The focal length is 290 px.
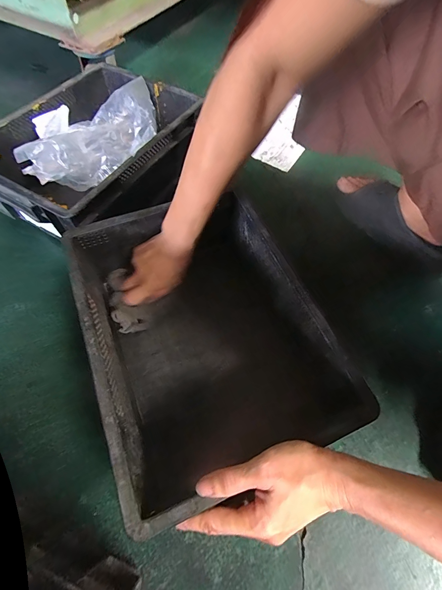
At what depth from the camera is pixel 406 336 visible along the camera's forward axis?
19.74 inches

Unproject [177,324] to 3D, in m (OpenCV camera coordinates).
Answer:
(-0.065, 0.043, 0.436)

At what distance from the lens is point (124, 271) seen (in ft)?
1.436

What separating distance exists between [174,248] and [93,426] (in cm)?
25.1

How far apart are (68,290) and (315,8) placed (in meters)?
0.434

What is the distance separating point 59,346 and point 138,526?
0.883ft

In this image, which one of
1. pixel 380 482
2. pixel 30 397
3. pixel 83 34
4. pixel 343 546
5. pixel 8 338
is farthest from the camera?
pixel 83 34

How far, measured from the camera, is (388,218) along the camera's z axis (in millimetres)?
527

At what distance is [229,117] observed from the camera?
0.279m

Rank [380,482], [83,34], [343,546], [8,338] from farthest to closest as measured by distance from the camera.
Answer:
[83,34] > [8,338] > [343,546] > [380,482]

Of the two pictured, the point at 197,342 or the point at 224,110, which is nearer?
the point at 224,110

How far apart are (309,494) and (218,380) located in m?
0.191

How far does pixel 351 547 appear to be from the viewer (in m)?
0.318

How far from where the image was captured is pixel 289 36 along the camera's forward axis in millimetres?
218

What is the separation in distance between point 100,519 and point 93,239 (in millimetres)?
324

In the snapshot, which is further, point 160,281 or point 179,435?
point 160,281

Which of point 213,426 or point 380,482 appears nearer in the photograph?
point 380,482

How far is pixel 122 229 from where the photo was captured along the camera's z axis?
38.7 centimetres

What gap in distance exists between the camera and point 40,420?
0.366 metres

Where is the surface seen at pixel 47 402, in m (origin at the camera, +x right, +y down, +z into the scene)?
(-0.225, 0.139, 0.377)

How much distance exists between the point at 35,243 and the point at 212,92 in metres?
0.402

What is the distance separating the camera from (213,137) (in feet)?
0.966

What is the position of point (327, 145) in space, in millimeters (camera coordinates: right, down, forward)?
(147, -206, 402)
